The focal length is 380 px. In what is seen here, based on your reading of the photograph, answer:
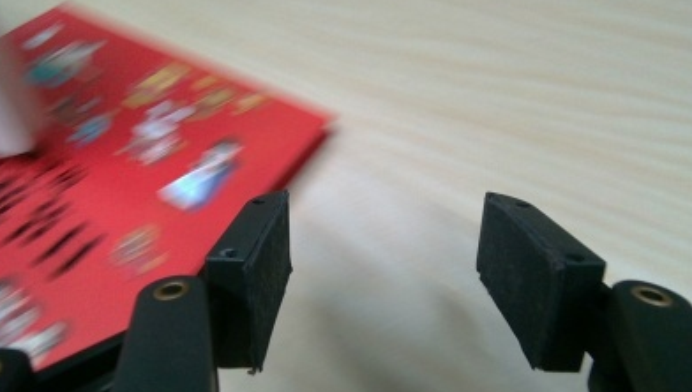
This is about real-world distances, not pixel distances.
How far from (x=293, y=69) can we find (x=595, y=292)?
154 mm

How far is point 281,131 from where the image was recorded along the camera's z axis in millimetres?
143

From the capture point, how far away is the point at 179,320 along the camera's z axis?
0.191 feet

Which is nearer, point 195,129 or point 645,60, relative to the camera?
point 195,129

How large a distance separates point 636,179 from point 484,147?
0.06 meters

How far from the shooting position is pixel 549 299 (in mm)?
69

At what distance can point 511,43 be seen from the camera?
0.611 feet

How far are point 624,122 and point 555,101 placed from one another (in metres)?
0.03

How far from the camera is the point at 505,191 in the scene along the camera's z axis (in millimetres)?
140

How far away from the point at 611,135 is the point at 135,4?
254mm

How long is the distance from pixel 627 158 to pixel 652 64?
0.207 ft

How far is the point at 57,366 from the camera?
61 millimetres

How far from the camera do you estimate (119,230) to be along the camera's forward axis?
12.2 centimetres

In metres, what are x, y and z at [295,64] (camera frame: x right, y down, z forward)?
(-0.024, -0.064, 0.184)

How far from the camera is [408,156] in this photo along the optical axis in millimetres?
150

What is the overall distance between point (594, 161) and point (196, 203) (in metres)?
0.15

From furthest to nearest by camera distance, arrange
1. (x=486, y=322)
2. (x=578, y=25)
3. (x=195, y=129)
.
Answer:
(x=578, y=25) > (x=195, y=129) > (x=486, y=322)

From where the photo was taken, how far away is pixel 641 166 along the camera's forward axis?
143 mm

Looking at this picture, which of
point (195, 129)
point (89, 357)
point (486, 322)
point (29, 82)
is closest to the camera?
point (89, 357)

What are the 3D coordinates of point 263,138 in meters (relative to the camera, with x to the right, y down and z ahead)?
(-0.030, -0.021, 0.141)

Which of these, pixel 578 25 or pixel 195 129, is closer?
pixel 195 129

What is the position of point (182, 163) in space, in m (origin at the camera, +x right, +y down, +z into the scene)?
(-0.058, -0.012, 0.136)
